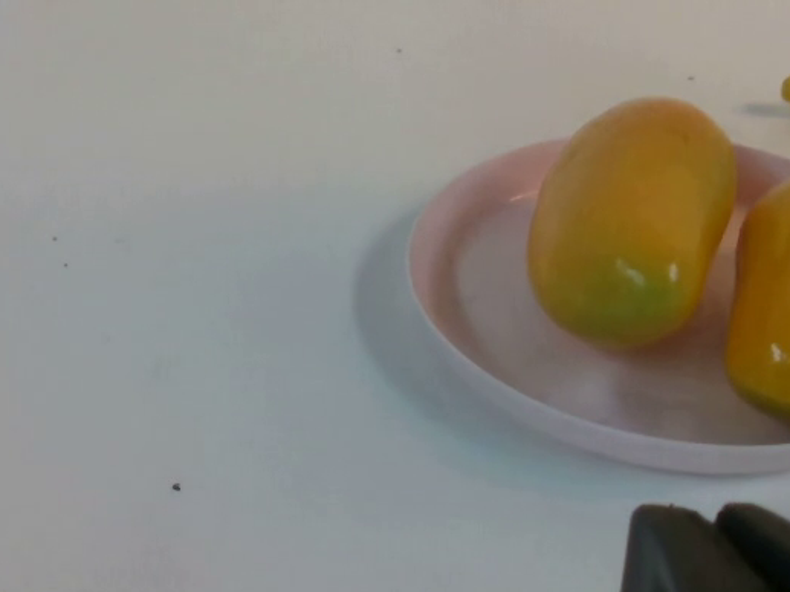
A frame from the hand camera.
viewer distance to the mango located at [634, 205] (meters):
0.286
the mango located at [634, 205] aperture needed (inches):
2.5
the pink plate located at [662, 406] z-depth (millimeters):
306
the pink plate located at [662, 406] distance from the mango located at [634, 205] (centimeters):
6.7
